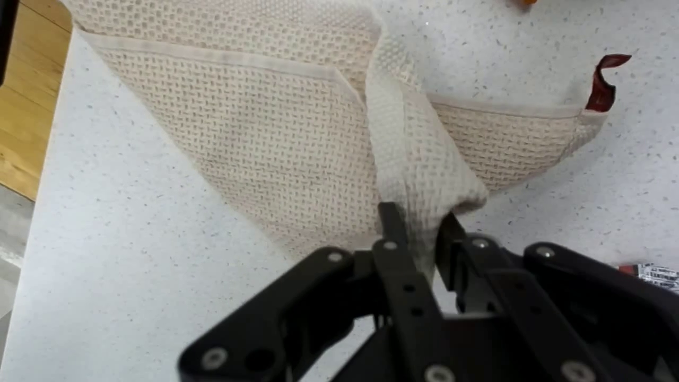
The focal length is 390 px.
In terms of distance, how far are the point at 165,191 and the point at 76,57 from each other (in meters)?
0.106

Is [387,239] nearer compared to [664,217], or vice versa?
[387,239]

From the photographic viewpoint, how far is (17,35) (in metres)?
1.176

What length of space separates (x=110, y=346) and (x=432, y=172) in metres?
0.401

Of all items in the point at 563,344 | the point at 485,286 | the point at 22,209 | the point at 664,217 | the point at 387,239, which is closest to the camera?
the point at 563,344

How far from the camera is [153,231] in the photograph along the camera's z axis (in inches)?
12.47

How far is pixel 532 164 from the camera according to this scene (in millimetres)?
225

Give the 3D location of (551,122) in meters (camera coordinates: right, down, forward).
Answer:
(0.115, -0.036, 0.214)

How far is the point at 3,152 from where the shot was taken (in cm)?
138.9

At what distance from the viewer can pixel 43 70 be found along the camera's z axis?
1.219m

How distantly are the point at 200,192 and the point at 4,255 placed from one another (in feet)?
6.281

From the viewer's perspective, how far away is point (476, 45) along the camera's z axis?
0.220 metres

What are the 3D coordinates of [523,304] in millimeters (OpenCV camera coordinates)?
(41, 27, 88)

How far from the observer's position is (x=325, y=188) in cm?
25.3

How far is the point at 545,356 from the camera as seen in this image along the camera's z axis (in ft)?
0.239

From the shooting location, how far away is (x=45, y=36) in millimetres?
1165

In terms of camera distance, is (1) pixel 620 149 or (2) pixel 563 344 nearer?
(2) pixel 563 344

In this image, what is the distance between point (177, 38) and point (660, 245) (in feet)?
1.106

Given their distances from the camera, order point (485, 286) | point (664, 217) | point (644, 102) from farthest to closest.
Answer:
point (664, 217) > point (644, 102) > point (485, 286)

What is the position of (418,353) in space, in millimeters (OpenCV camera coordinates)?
(14, 32, 74)

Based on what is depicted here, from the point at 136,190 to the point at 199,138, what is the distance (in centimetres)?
8.8

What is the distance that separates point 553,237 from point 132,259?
334mm

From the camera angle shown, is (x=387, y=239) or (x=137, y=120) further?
(x=137, y=120)
